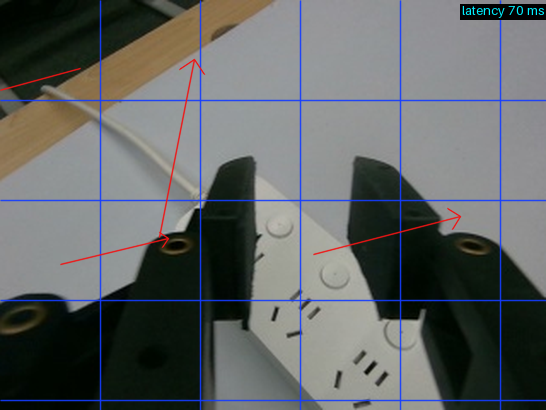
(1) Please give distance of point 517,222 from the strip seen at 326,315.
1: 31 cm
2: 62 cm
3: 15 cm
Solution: 3
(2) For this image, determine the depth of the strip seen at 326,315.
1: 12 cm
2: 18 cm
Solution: 2
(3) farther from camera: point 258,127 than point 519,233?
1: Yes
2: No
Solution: 1
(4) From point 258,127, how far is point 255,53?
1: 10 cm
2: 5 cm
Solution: 1
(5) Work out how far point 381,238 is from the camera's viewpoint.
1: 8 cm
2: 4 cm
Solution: 1
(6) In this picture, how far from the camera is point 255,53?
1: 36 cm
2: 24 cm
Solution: 1
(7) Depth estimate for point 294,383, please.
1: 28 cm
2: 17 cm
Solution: 2
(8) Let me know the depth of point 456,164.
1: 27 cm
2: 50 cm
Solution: 1
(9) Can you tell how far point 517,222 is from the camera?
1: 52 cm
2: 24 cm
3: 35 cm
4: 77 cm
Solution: 2
